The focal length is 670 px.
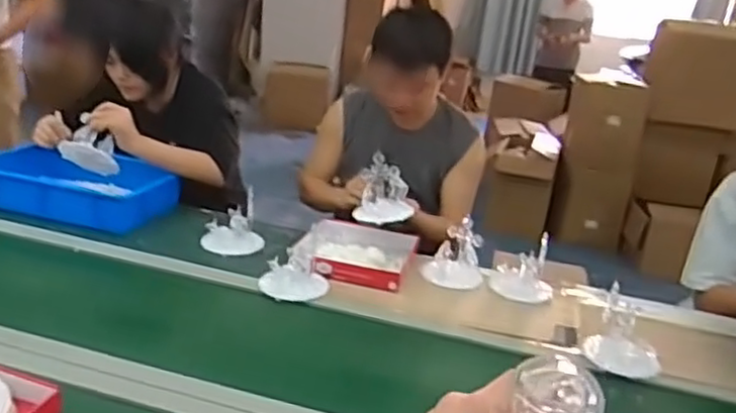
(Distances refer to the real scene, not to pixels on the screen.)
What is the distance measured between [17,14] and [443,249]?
1.935 m

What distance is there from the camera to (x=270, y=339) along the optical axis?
4.101 ft

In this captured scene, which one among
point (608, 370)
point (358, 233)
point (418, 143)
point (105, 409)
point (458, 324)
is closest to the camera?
point (105, 409)

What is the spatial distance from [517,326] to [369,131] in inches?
28.36

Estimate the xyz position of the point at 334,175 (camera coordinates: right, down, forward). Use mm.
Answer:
(-92, -85, 1839)

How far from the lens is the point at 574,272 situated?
7.203 ft

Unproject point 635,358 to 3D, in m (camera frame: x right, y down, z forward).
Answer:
(0.467, 0.266, 1.173)

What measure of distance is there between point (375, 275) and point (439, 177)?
0.493 meters

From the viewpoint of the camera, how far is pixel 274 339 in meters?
1.249

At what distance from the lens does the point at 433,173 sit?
177.6 cm

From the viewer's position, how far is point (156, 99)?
1.740 m

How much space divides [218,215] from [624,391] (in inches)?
35.27

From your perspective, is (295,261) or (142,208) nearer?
(295,261)

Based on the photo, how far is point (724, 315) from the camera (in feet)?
4.624

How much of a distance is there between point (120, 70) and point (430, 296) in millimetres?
942

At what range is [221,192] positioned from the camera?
1678 millimetres

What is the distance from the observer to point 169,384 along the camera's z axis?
36.56 inches

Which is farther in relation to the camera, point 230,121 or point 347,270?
point 230,121

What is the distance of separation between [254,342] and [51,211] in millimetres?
618

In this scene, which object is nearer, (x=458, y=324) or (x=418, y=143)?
(x=458, y=324)

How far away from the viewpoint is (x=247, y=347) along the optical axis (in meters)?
1.268

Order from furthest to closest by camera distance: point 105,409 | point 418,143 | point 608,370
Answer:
point 418,143, point 608,370, point 105,409

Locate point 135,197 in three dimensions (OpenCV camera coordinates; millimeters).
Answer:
(-537, -21, 1563)
